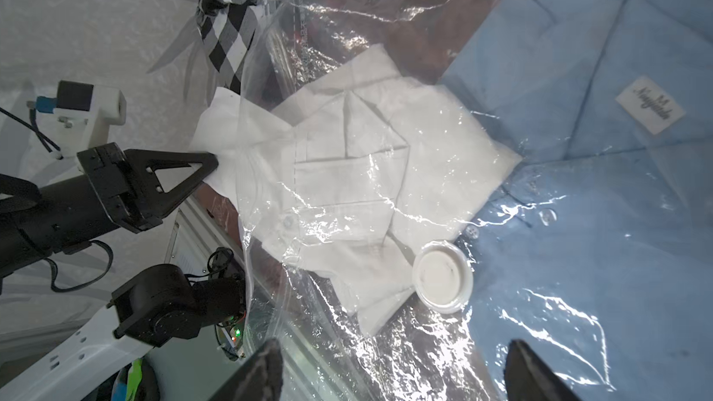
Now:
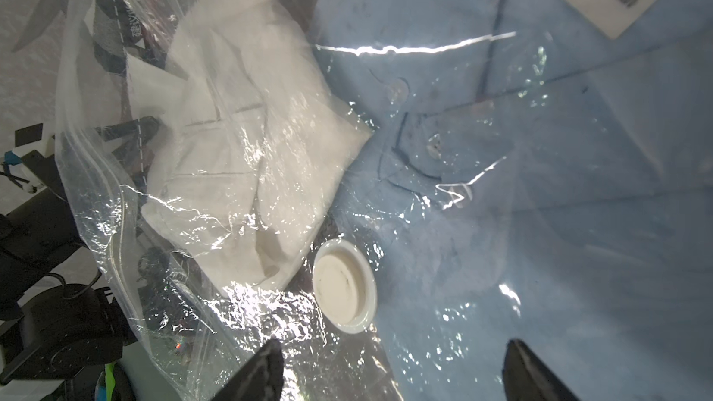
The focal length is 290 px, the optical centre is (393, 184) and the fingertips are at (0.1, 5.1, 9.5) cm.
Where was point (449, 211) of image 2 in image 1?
[537, 226]
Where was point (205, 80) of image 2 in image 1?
[334, 126]
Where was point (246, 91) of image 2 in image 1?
[385, 135]
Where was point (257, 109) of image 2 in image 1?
[400, 150]
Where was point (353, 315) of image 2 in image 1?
[454, 296]
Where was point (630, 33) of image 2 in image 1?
[664, 133]
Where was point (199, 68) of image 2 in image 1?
[327, 117]
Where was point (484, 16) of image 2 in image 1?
[571, 111]
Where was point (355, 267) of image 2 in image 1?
[458, 261]
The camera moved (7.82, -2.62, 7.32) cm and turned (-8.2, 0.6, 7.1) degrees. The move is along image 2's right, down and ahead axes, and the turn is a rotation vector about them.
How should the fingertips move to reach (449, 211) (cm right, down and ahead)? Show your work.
Match in image 1: (537, 226)
Lens distortion: small
Without the rotation = (537, 226) rotated by (8.2, -0.6, -7.1) degrees = (534, 167)
Shift in x = 534 − 449 = 85 px
Pixels from centre = 534 − 393 = 141 px
Depth = (focal length × move right − pixels from centre × move ahead) / shift = (290 × 7.82 − 141 × 7.32) / 85 = (2267.8 − 1032.12) / 85 = 1235.68 / 85 = 14.5 cm
Right of the camera = (x − centre x) × depth / focal length = (449 − 393) × 14.5 / 290 = 2.8 cm
Down from the camera = (y − centre y) × depth / focal length = (211 − 184) × 14.5 / 290 = 1.4 cm
Offset = (right, down, depth) − fingertips = (2.8, 1.4, 14.5) − (0.1, 5.1, 9.5) = (2.7, -3.7, 5.0) cm
If I closed now, would that point be between the fingertips? no
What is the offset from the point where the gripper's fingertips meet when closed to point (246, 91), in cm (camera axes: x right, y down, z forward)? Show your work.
Match in image 1: (385, 135)
Lens distortion: small
Without the rotation = (385, 135) rotated by (8.2, -0.6, -7.1) degrees = (373, 93)
Shift in x = 373 − 246 = 127 px
Pixels from centre = 373 − 393 = -20 px
Depth = (focal length × move right − pixels from centre × move ahead) / shift = (290 × 7.82 − (-20) × 7.32) / 127 = (2267.8 − (-146.4)) / 127 = 2414.2 / 127 = 19.0 cm
Right of the camera ≈ -9.6 cm
Down from the camera ≈ -5.7 cm
Offset = (right, down, depth) − fingertips = (-9.6, -5.7, 19.0) − (0.1, 5.1, 9.5) = (-9.7, -10.8, 9.5) cm
If I closed now, would that point be between the fingertips? no
